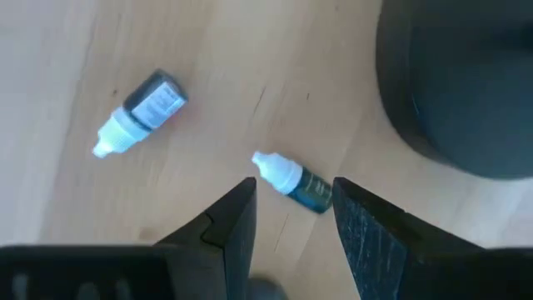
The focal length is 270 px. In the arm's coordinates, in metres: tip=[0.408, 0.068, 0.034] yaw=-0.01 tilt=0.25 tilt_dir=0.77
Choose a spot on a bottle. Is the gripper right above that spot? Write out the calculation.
Bottle: pixel (158, 98)
Going straight down, the gripper lands at: (274, 173)
Offset right in the picture ≈ -0.052 m
Offset up in the picture ≈ 0.037 m
Picture right, in the arm's axes = (cos(yaw), sin(yaw)) = (cos(-0.01), sin(-0.01)) = (1.000, -0.010)
Picture up, in the arm's axes = (-sin(yaw), cos(yaw)) = (0.010, 1.000)
Move = offset right × picture right + offset up × picture up = -0.052 × (1.000, -0.010) + 0.037 × (0.010, 1.000) = (-0.052, 0.038) m
Target = tip + move = (0.408, 0.068) + (-0.052, 0.038) = (0.356, 0.106) m
Distance to move = √((-0.052)² + 0.038²) = 0.064 m
Lined up (within 0.02 m)? 0.064 ≥ 0.02, so no
